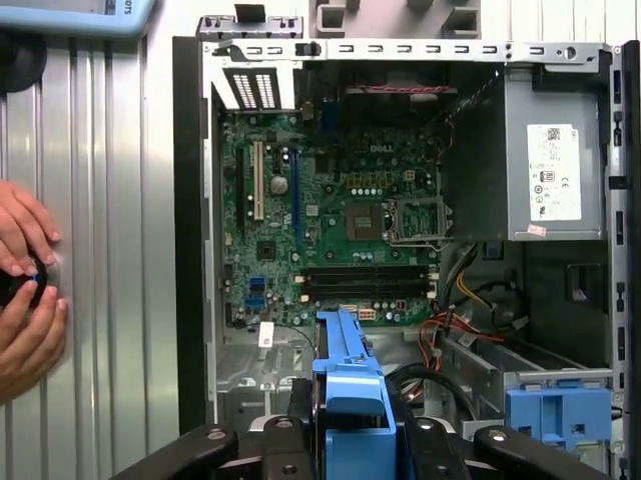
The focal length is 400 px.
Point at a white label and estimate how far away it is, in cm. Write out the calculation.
Position in the image: (553, 144)
Endpoints: (552, 125), (556, 220)
Apparent size = √((556 − 552)² + (220 − 125)²) = 95 px
Real size ≈ 7.7 cm
Depth = focal length × real size ÷ apparent size = 400 × 7.7 ÷ 95 = 32.4 cm
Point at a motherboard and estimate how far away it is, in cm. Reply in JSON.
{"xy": [337, 222], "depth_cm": 45.2}
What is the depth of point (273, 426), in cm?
10.8
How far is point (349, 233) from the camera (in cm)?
44.9
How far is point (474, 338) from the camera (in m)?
0.42
